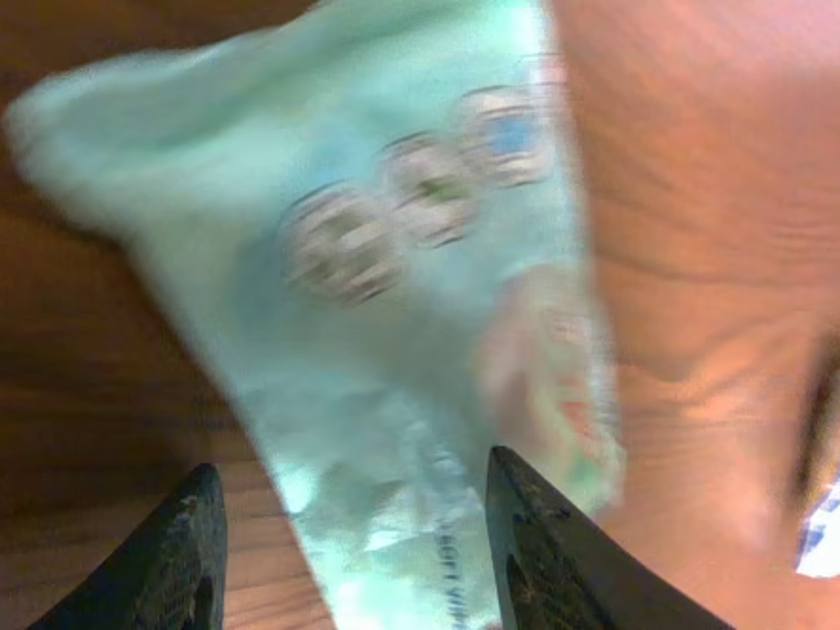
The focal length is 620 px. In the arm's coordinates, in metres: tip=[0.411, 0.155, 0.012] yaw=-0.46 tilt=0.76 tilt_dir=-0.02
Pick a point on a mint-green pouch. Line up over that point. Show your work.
Mint-green pouch: at (317, 166)
Spot straight below the gripper: (266, 472)
Gap right in the image ≈ 0.006 m
Gap up in the image ≈ 0.053 m
Image right, in the arm's axes = (cos(yaw), sin(yaw)) = (cos(-0.46), sin(-0.46)) = (0.896, -0.444)
Image up, in the arm's axes = (-sin(yaw), cos(yaw)) = (0.444, 0.896)
Move = gap right × image right + gap up × image up = 0.006 × (0.896, -0.444) + 0.053 × (0.444, 0.896) = (0.029, 0.045) m
Target = tip + move = (0.411, 0.155) + (0.029, 0.045) = (0.440, 0.200) m
Distance to move = √(0.029² + 0.045²) = 0.054 m
Lined up to begin with (within 0.02 m)? 0.054 ≥ 0.02, so no
